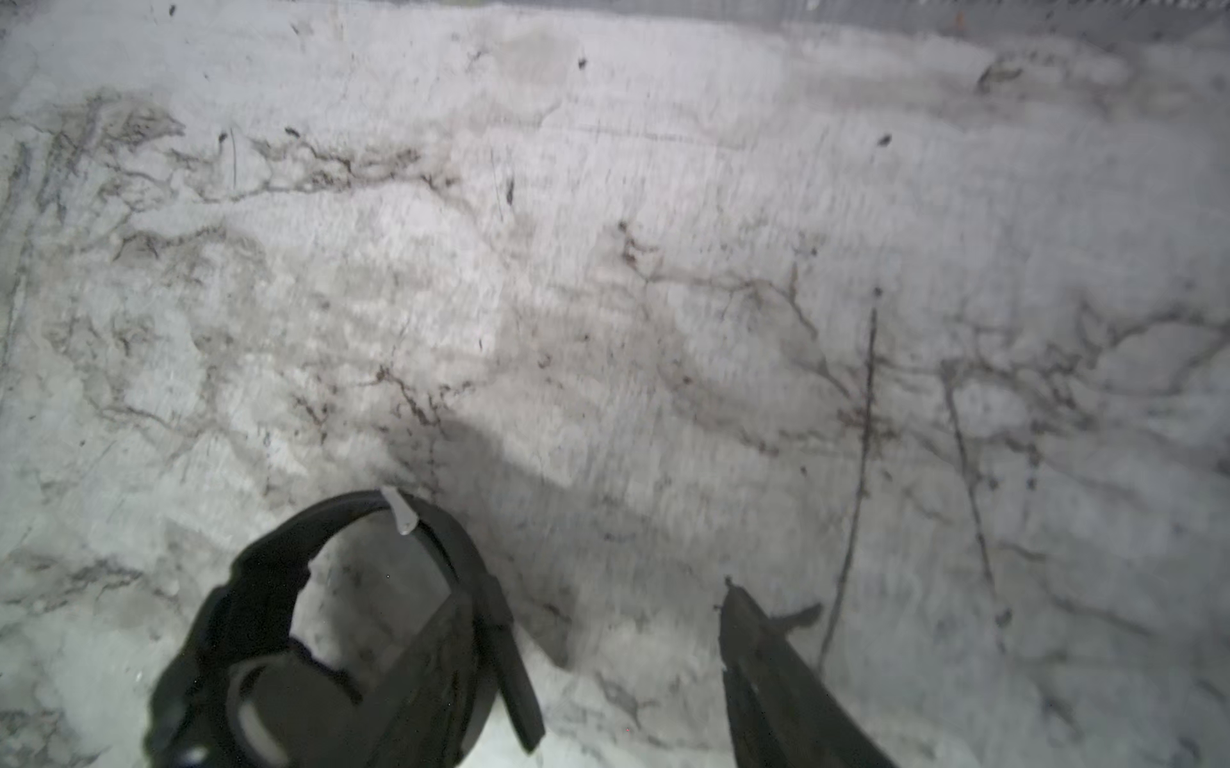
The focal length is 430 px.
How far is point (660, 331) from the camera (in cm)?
12.1
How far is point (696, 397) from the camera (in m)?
0.116
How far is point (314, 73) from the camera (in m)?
0.166
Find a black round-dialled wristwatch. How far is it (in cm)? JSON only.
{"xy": [250, 705], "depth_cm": 9.3}
